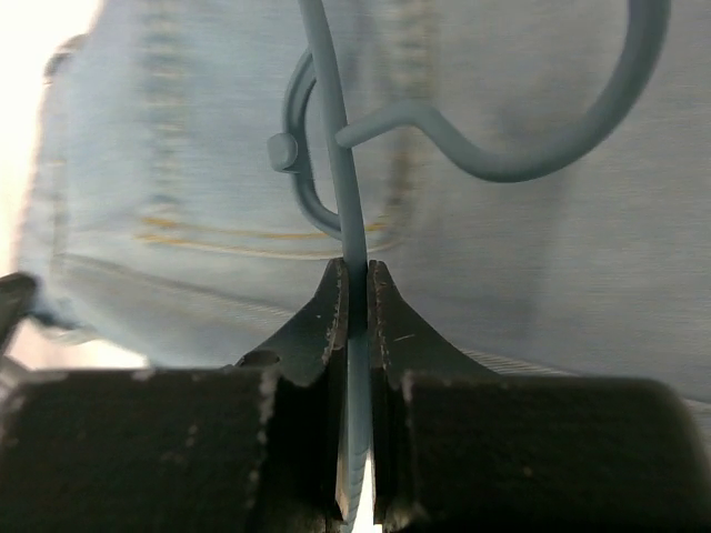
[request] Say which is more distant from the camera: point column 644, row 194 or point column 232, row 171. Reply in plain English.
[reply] Point column 232, row 171 is deeper.
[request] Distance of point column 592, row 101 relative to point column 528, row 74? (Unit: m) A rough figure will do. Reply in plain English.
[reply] 0.03 m or so.
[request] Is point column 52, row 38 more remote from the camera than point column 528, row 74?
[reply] Yes
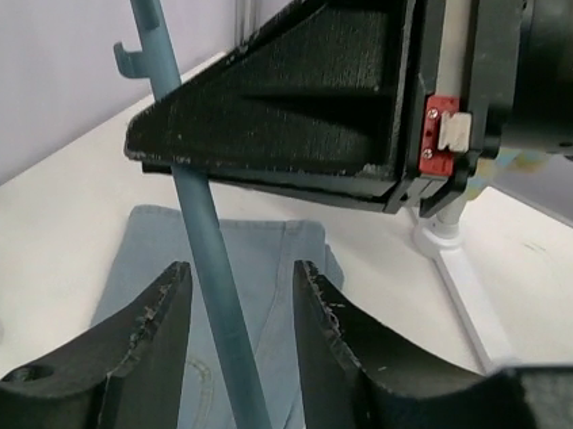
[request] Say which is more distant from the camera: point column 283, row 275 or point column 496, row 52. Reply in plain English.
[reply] Point column 283, row 275 is deeper.
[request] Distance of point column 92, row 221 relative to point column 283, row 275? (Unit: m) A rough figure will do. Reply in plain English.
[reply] 0.25 m or so.
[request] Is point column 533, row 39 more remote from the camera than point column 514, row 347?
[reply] No
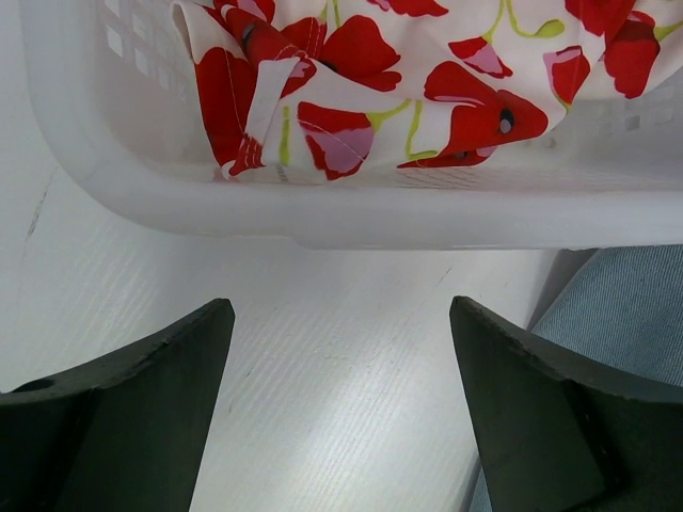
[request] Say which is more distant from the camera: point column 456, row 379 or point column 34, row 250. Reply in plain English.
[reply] Point column 456, row 379 is deeper.
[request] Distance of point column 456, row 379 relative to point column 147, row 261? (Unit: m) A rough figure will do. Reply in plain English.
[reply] 0.17 m or so.
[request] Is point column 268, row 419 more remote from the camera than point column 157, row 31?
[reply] Yes
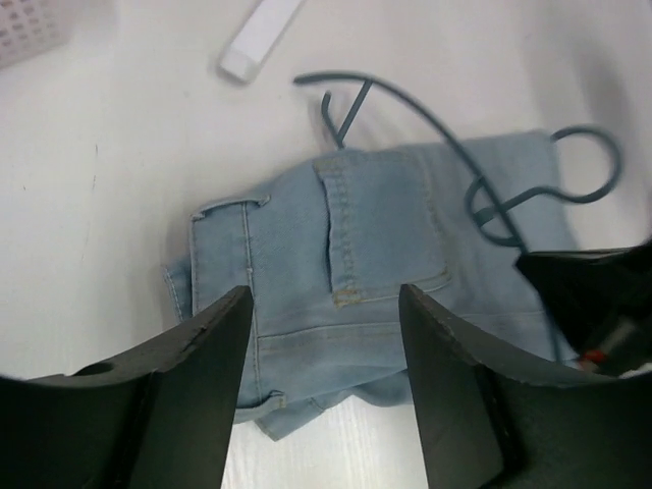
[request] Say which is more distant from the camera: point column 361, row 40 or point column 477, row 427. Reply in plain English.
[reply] Point column 361, row 40 is deeper.
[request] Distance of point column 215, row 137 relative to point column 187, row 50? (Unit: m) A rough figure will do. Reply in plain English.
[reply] 0.09 m or so.
